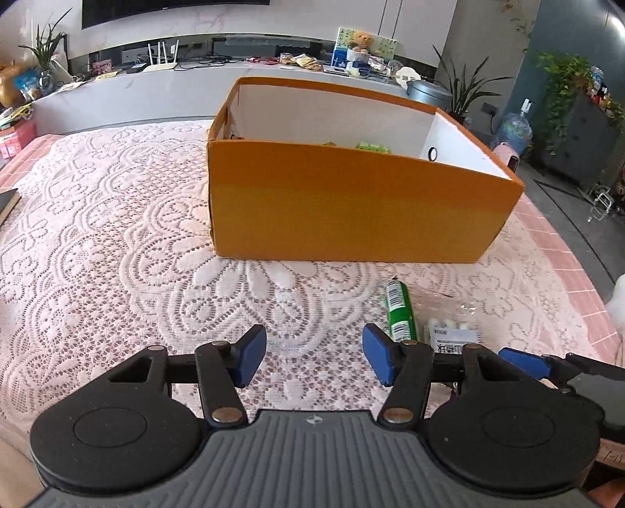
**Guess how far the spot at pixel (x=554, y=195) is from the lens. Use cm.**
Roughly 175.1 cm

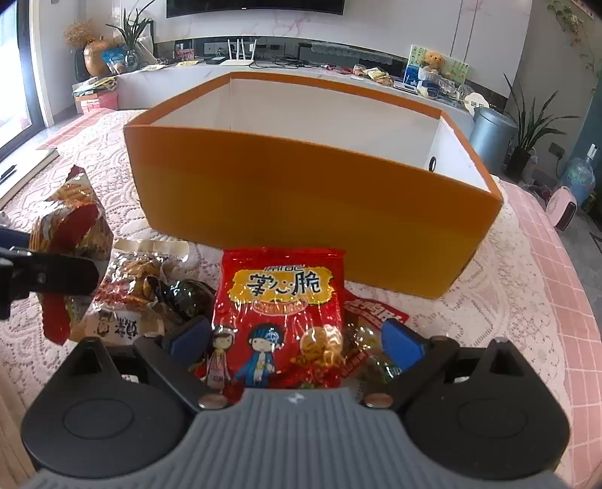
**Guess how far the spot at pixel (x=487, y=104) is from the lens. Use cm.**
Roughly 121.5 cm

